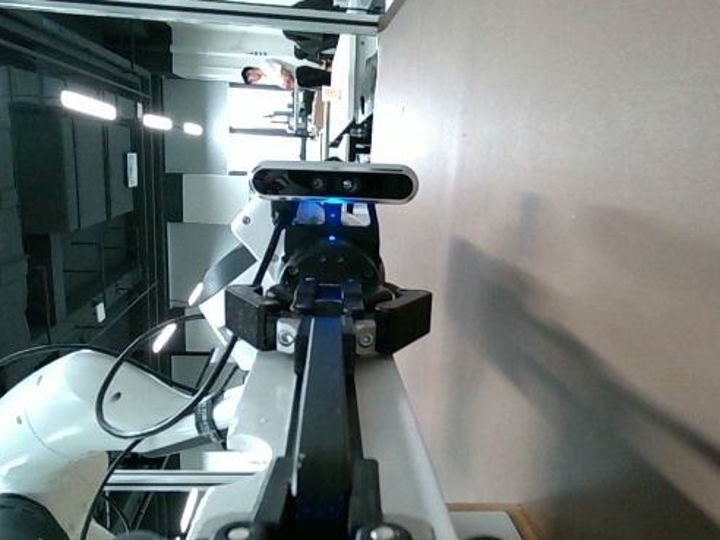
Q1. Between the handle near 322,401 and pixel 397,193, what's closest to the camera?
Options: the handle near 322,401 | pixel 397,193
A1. the handle near 322,401

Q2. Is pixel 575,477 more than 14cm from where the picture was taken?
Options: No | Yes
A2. Yes

